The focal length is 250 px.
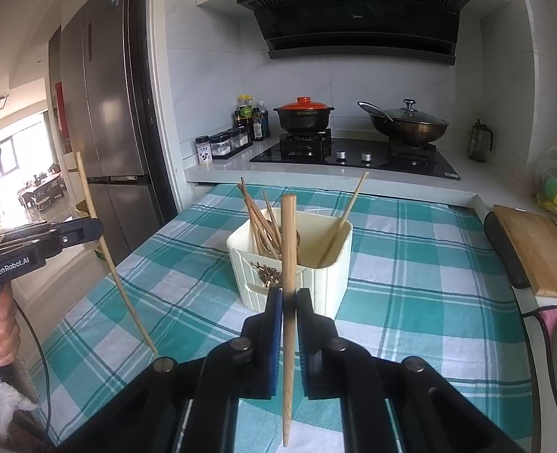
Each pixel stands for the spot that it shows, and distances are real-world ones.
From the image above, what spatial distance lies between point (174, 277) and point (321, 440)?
40.4 cm

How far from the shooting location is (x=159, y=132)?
791mm

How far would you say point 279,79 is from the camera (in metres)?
1.15

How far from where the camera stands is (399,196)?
26.30 inches

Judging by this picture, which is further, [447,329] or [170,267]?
[170,267]

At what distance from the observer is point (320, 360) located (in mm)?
71

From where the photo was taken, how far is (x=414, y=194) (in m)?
0.65

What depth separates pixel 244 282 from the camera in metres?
0.36

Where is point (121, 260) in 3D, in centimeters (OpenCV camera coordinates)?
(-109.5, 23.5, 149.0)

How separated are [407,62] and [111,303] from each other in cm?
139.6

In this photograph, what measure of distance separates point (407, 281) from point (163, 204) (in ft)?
3.09

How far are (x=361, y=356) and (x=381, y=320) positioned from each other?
325mm

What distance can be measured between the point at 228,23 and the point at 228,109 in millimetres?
488

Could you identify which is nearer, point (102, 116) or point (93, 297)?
point (93, 297)

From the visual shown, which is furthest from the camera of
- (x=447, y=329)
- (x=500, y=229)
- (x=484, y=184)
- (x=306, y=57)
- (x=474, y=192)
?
(x=306, y=57)

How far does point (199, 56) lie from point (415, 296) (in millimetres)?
1122

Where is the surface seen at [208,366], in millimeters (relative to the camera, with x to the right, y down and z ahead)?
(-21, 42, 65)

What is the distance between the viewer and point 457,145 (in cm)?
95.5

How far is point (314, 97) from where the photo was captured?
3.737ft

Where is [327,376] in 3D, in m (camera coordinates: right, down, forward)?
(0.015, 0.047, 0.067)

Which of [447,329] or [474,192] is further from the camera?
[474,192]

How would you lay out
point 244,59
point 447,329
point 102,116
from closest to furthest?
point 447,329
point 102,116
point 244,59

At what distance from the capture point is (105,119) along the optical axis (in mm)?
889
